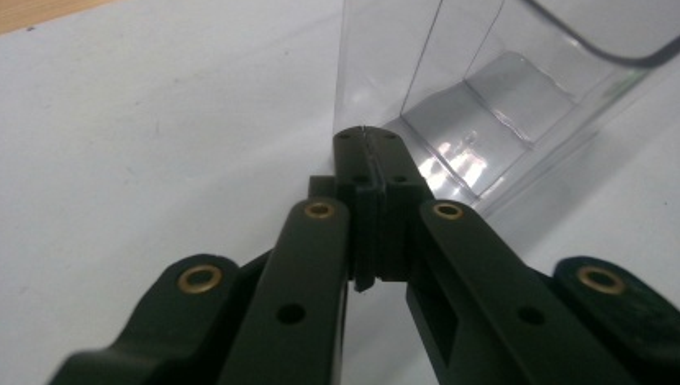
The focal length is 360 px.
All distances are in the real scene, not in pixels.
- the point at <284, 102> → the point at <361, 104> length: 0.036 m.
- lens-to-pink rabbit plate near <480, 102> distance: Not in view.
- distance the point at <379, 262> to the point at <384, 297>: 0.044 m.
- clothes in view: 0.
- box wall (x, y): <451, 86>
